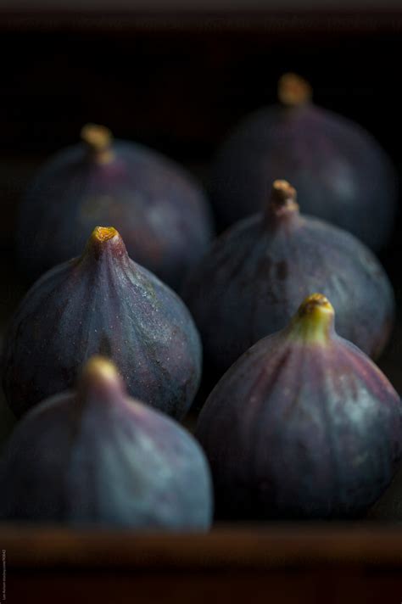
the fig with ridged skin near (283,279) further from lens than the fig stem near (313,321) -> yes
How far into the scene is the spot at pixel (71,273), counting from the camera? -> The spot at pixel (71,273) lies at roughly 400 millimetres from the camera.
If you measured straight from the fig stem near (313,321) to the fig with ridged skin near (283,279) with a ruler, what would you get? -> Measured in 3D, the distance from the fig stem near (313,321) to the fig with ridged skin near (283,279) is 67 millimetres.
